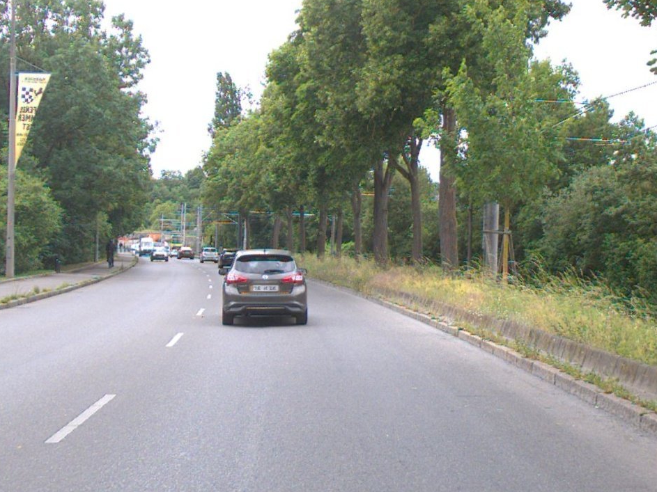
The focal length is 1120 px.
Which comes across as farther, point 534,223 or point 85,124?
point 534,223

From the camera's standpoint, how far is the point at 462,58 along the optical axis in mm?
33067

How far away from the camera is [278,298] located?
22.2 metres

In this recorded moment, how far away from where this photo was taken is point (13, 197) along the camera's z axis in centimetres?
4366

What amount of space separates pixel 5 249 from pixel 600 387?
38.3 m

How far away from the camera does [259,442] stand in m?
8.98

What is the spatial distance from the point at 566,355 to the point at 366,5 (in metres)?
22.1

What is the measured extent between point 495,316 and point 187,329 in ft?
20.0

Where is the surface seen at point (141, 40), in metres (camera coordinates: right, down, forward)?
(-11.00, -11.51, 66.26)

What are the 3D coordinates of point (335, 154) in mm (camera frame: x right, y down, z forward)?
(276, -3289, 42086)

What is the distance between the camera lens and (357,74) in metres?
36.7

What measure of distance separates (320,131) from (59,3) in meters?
28.0

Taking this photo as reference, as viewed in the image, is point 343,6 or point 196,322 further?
point 343,6

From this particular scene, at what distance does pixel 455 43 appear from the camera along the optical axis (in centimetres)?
3332

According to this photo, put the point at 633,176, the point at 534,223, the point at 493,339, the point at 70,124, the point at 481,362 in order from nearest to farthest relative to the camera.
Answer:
the point at 481,362
the point at 493,339
the point at 633,176
the point at 70,124
the point at 534,223

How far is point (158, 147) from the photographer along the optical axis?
7050cm

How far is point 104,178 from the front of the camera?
61.8 metres

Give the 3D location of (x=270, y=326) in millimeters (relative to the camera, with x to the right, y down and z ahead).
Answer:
(-1181, 1569, 23008)

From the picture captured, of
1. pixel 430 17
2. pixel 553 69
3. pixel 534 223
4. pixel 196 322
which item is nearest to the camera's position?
pixel 196 322

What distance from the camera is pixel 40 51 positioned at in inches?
2432

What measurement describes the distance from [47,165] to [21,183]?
1522 cm

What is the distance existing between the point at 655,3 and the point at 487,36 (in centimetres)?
1408
